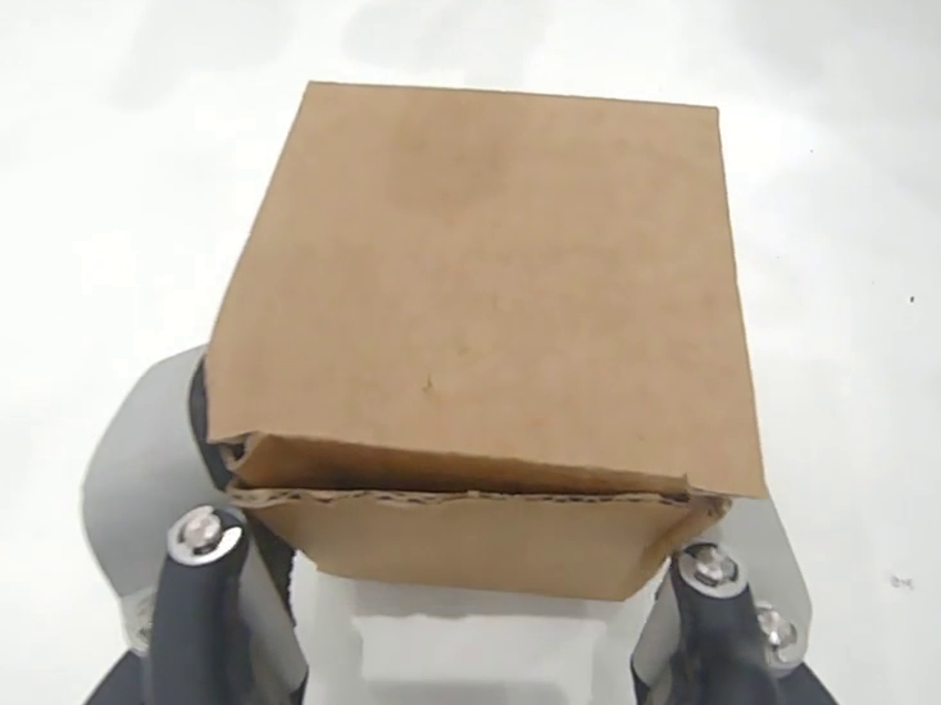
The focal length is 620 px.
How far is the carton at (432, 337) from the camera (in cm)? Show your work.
Real size ≈ 8.2 cm
Endpoints: (215, 323), (749, 359)
Size in the image = sqrt((749 - 215)^2 + (359 - 323)^2) = 535 px
Distance from the camera = focal length * real size / size in the image = 620 * 8.2 / 535 = 9.5 cm
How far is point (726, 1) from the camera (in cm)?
26.2
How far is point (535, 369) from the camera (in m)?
0.09
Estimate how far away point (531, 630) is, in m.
0.15
